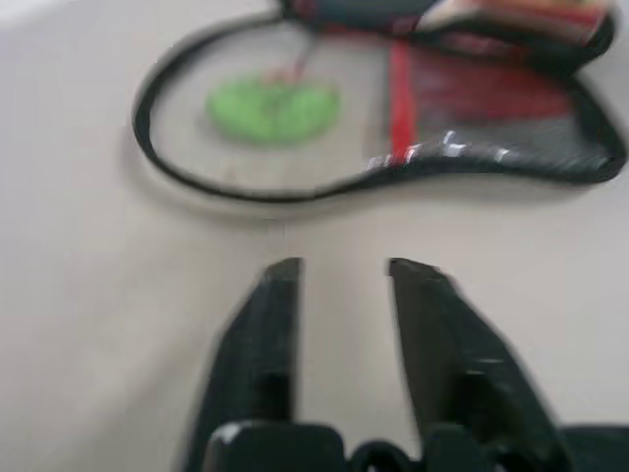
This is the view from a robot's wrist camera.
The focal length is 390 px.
Along the camera's viewing axis, pixel (x=398, y=263) is 10.2 centimetres out.
The z-distance from the camera to pixel (x=492, y=340) is 6.7 centimetres.
From where the picture was taken, pixel (x=475, y=329) is about 6.9 centimetres away.
Pixel (x=446, y=278) has a depth from the camera of 8.2 centimetres.
Along the camera's viewing axis, pixel (x=485, y=334) is 6.8 centimetres out.
The distance from the camera to pixel (x=249, y=456) is 4.9 centimetres.
The photo places pixel (x=614, y=434) at a depth of 5.2 centimetres.
